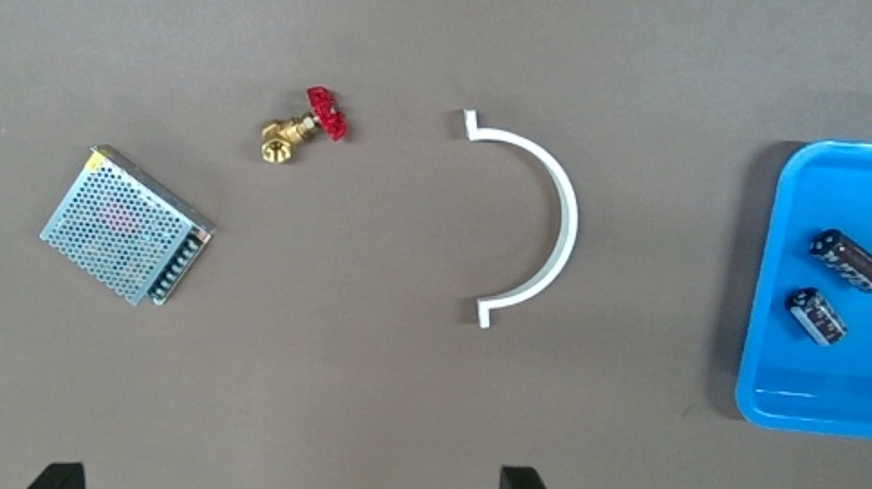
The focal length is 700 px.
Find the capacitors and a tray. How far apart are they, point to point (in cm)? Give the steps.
Capacitors: at (818, 316), depth ≈ 61.6 cm
Tray: at (818, 405), depth ≈ 65.1 cm
Offset across the image ≈ 9.0 cm
Depth offset = 65.1 − 61.6 = 3.5 cm
Distance = √(offset across the image² + depth offset²) = √(9.0² + 3.5²) = 9.7 cm
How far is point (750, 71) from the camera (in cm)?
60.7
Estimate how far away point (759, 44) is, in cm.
60.3
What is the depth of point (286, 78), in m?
0.631
